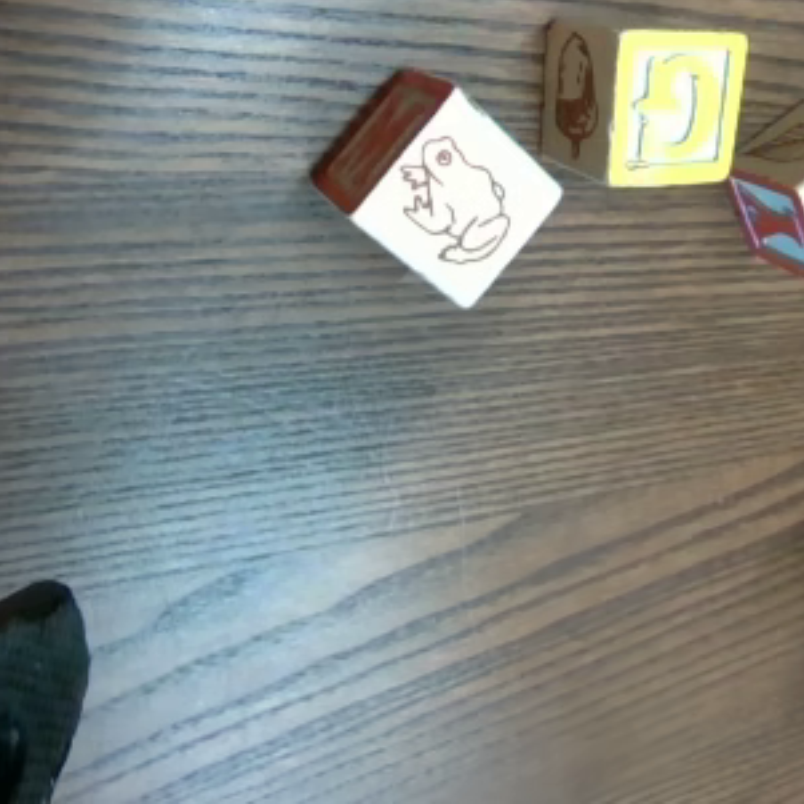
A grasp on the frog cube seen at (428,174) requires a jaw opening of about 2.9 cm.
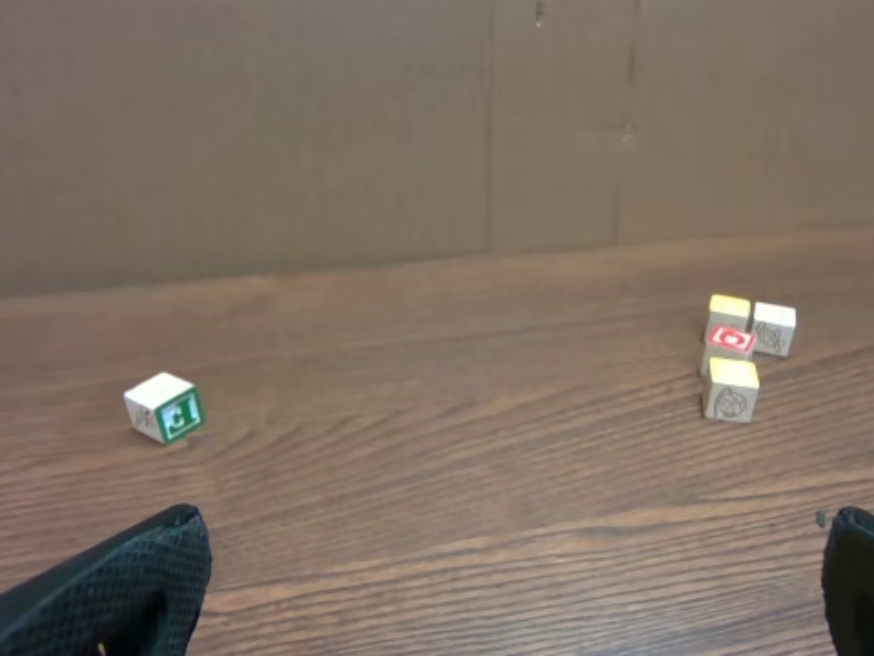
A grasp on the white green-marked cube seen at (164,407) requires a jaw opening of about 4.1 cm.
